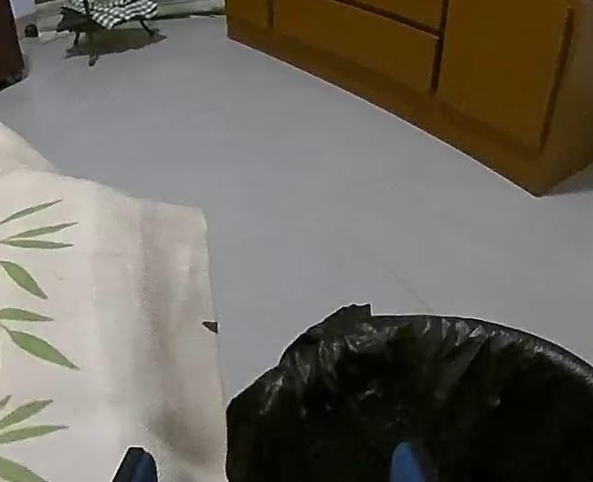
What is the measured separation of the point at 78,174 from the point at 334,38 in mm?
831

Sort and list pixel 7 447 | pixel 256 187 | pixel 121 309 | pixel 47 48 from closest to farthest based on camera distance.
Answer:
pixel 7 447 < pixel 121 309 < pixel 256 187 < pixel 47 48

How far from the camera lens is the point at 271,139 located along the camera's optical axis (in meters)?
1.45

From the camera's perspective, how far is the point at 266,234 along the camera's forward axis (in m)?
1.15

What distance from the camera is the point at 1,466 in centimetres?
12.4

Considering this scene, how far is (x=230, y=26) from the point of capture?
6.584ft

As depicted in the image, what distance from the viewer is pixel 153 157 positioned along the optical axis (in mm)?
1397

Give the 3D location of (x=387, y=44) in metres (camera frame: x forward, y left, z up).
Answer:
(1.445, -0.247, 0.535)

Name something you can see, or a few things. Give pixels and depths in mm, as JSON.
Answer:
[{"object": "wooden cabinet", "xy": [429, 9], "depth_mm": 1284}, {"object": "leaf-patterned tablecloth", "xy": [46, 256], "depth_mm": 191}, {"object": "black-lined trash bin", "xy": [448, 384], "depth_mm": 309}]

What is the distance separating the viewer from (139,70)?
6.092ft

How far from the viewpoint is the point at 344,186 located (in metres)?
1.29

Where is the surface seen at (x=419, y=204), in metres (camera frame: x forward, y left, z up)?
(1.237, -0.275, 0.085)

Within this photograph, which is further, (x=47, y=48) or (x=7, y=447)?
(x=47, y=48)

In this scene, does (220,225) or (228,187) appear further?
(228,187)

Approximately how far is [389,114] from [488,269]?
0.65 metres

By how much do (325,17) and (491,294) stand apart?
996 millimetres

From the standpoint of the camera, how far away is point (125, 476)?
0.329 ft

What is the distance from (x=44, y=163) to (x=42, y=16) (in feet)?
7.44
